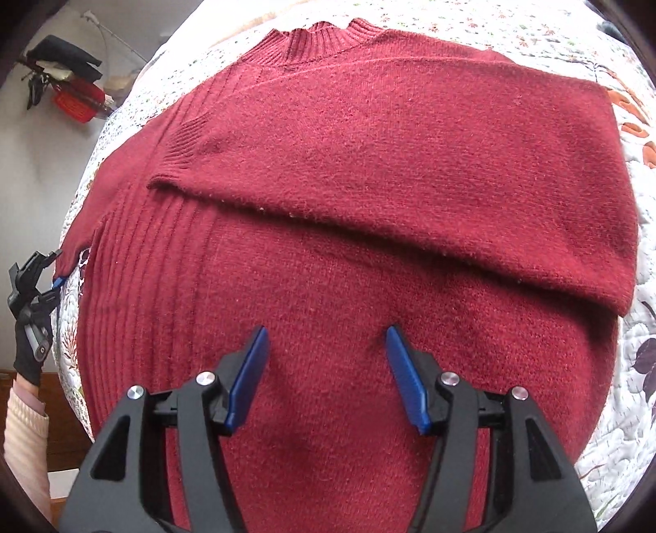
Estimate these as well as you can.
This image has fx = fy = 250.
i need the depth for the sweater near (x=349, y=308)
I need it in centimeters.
11.2

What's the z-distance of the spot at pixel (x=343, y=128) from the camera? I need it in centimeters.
13.3

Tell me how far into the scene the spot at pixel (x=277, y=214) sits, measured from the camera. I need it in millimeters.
133

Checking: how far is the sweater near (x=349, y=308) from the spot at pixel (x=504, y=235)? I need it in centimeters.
8.0

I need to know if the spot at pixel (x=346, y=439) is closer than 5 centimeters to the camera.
nope

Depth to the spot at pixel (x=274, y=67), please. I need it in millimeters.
177

